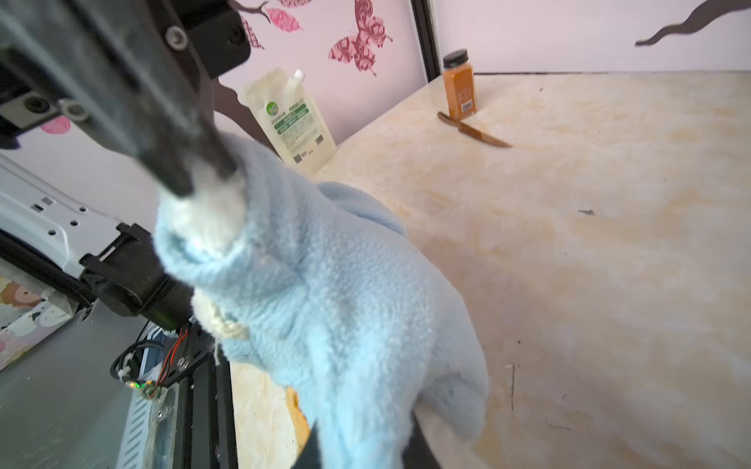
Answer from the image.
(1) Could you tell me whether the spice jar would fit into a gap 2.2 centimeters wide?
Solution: no
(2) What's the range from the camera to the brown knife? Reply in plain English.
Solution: 48.4 centimeters from the camera.
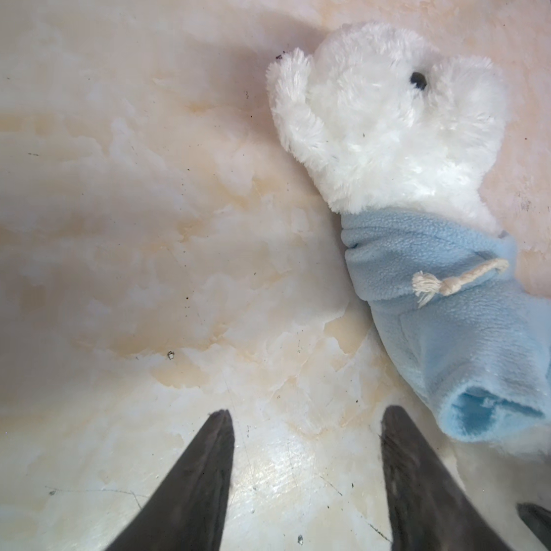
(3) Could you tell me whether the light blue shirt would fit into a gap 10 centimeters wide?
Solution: yes
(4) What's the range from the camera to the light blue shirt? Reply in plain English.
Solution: 14.4 centimeters from the camera.
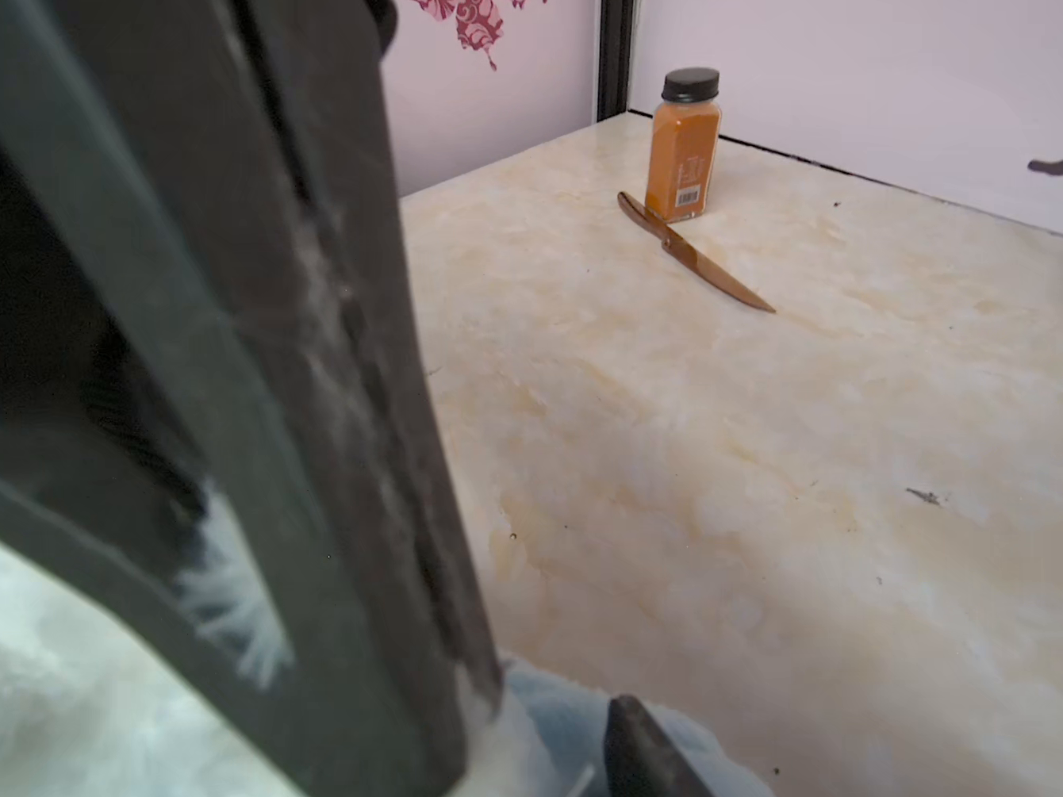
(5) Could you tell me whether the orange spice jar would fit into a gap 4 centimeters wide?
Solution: no
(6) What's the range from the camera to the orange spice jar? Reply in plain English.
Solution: 43.4 centimeters from the camera.
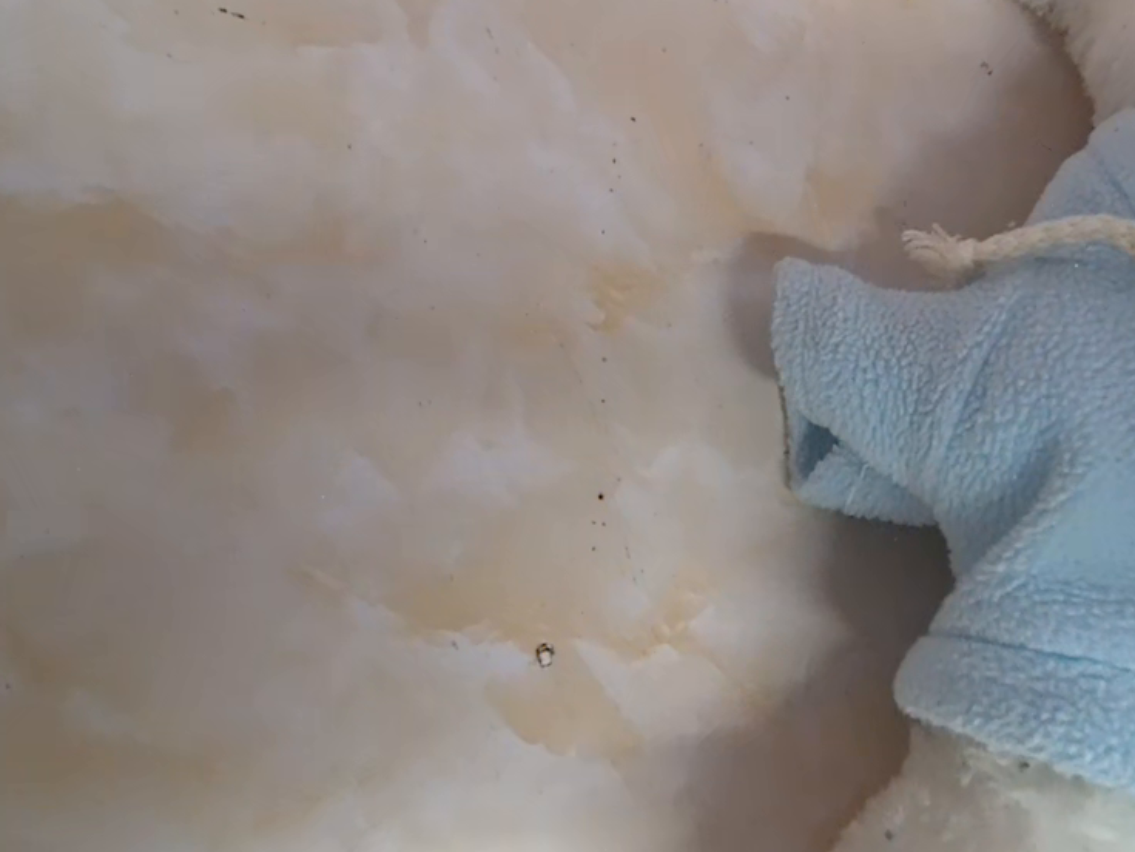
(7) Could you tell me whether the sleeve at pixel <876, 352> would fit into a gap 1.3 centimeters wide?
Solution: no
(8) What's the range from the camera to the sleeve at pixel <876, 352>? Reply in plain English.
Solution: 18.3 centimeters from the camera.
